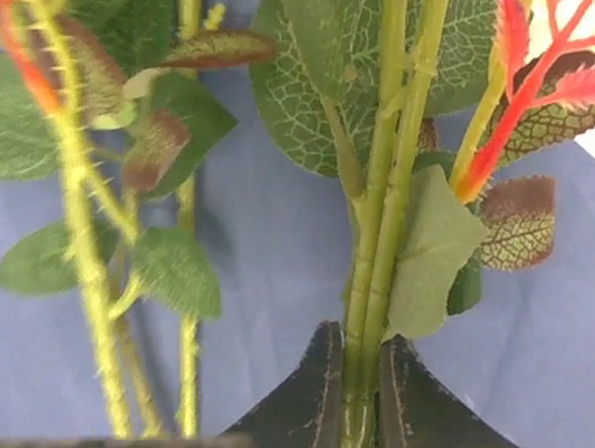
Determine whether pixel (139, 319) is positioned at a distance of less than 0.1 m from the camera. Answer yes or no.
No
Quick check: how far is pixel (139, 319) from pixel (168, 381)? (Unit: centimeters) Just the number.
2.2
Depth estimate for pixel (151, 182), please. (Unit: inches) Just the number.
5.7
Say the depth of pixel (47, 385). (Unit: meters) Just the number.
0.212
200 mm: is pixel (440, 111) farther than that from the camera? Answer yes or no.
No
